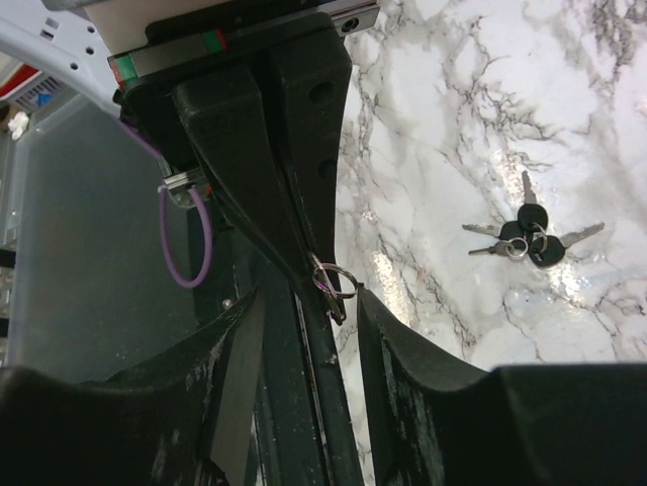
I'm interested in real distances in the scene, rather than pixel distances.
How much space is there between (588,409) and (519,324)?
29.7cm

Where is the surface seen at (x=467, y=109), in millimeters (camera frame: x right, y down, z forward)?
(129, -123, 360)

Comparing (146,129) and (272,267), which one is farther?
(272,267)

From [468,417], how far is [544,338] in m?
0.289

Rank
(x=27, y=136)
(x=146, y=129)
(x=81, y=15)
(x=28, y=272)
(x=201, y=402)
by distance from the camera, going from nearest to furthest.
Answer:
(x=201, y=402) → (x=146, y=129) → (x=81, y=15) → (x=28, y=272) → (x=27, y=136)

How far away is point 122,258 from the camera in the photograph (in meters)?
0.529

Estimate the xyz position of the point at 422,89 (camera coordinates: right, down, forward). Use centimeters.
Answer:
(9.4, -15.2, 38.7)

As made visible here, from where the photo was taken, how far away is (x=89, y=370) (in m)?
0.505

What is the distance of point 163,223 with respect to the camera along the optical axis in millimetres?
500

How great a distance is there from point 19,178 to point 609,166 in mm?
890

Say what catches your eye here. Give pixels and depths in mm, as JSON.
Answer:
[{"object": "key", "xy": [333, 294], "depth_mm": 171}]

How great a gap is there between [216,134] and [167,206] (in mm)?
441

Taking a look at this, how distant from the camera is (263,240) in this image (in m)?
0.152

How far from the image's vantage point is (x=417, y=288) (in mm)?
339

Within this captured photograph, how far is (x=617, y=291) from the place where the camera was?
10.79 inches

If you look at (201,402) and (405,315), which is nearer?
(201,402)

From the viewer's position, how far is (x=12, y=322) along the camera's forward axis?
24.16 inches

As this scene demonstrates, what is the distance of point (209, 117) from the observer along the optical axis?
10.2 centimetres
